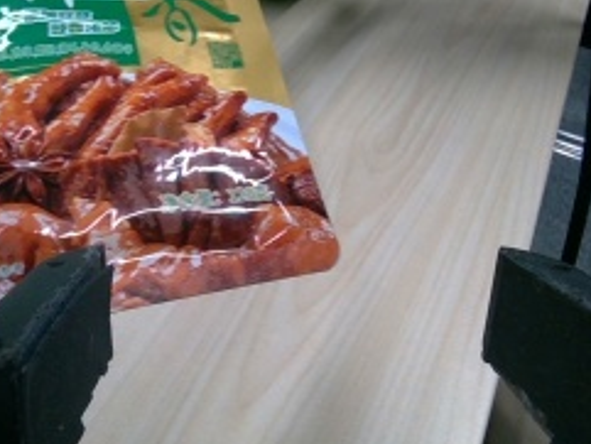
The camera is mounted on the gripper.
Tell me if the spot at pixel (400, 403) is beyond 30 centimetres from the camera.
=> No
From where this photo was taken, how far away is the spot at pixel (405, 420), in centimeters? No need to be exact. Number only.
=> 16
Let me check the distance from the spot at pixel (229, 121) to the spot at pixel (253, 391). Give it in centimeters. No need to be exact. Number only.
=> 11
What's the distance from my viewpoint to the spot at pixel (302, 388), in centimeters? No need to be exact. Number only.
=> 17
